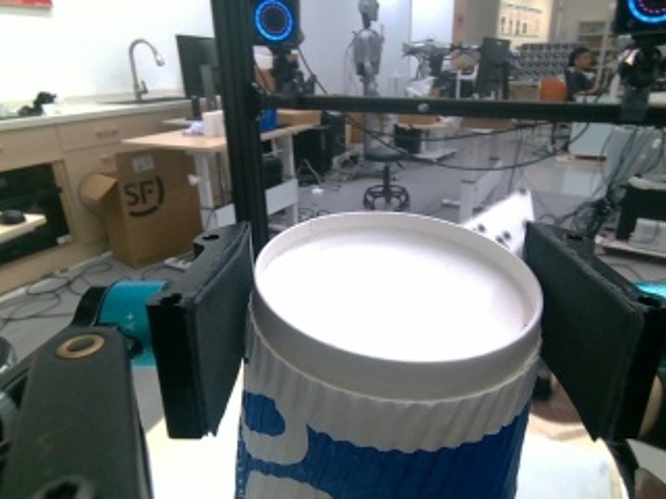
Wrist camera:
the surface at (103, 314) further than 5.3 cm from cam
Yep
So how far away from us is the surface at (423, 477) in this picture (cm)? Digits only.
7.3
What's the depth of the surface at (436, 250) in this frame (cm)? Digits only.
10.4
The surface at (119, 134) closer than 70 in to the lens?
Nope
